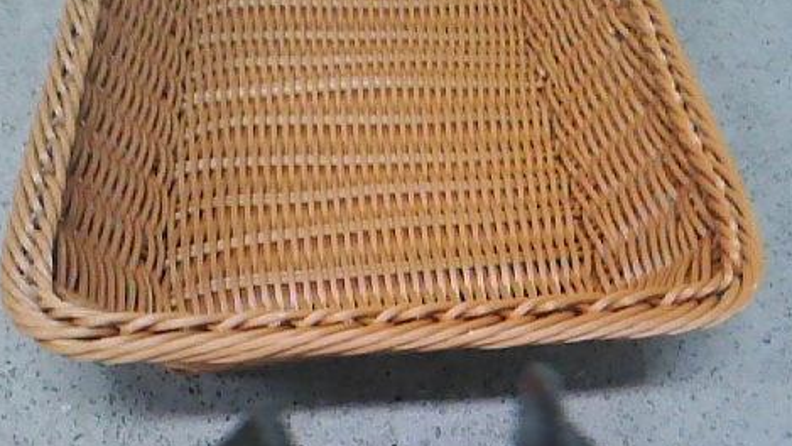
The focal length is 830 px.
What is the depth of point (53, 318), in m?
0.241
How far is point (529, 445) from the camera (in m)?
0.111
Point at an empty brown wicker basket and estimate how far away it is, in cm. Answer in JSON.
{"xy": [385, 315], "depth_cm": 24.9}
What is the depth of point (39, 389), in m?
0.304
